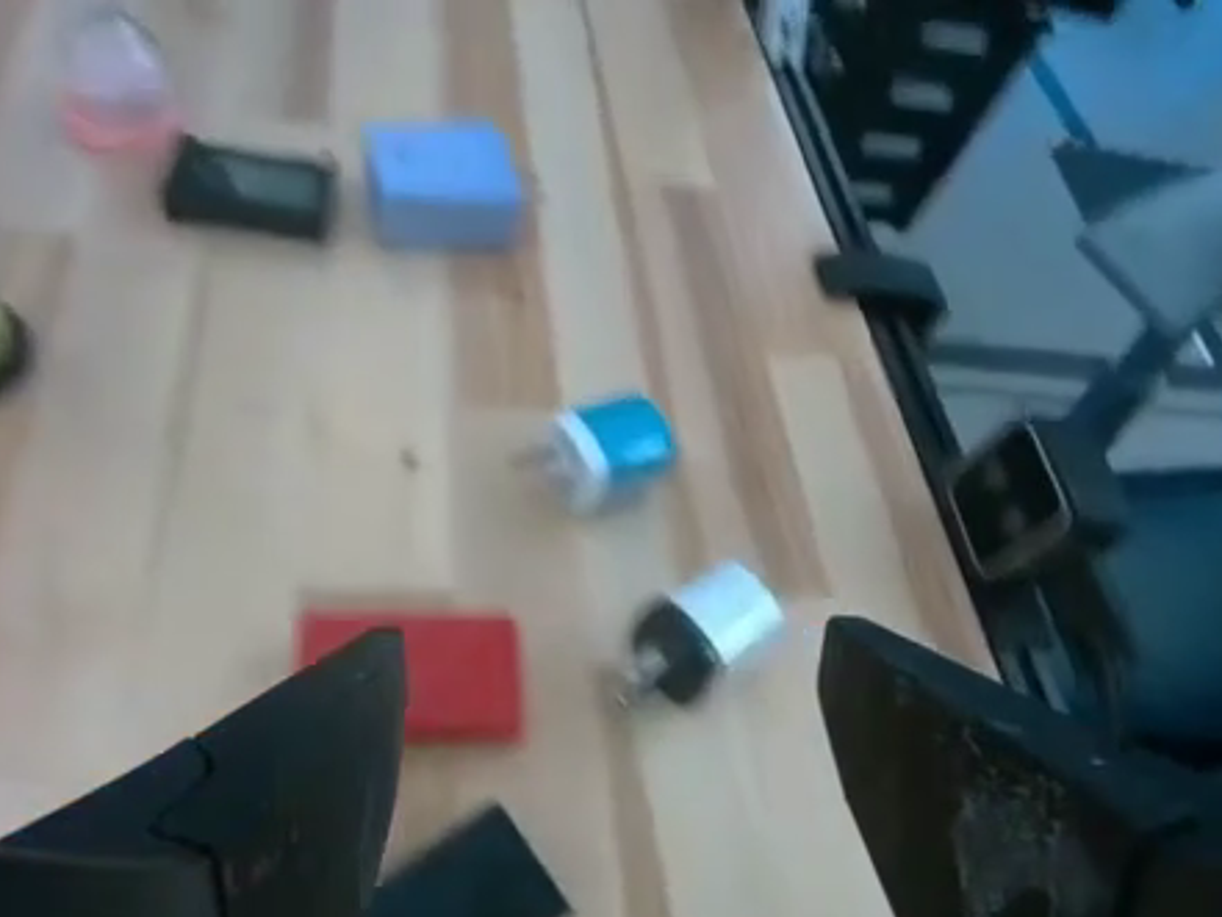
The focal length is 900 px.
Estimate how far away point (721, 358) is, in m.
0.362
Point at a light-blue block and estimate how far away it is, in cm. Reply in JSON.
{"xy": [441, 175], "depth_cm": 34.8}
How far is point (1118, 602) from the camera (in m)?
0.277
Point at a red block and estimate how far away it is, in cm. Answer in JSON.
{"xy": [466, 705], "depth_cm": 24.6}
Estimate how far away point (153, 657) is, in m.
0.253
